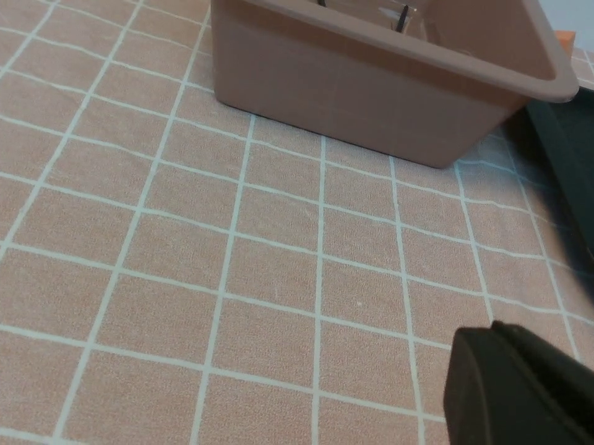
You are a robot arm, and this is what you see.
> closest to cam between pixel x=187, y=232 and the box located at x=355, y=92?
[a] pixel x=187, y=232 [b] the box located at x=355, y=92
a
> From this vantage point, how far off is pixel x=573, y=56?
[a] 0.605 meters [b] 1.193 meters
a
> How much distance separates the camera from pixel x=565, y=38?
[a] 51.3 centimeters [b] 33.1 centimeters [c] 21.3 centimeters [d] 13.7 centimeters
a
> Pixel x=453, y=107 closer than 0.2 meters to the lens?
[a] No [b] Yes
a
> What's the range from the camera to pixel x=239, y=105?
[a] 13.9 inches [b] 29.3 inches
a
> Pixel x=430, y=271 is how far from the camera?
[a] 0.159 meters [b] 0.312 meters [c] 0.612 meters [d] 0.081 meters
b
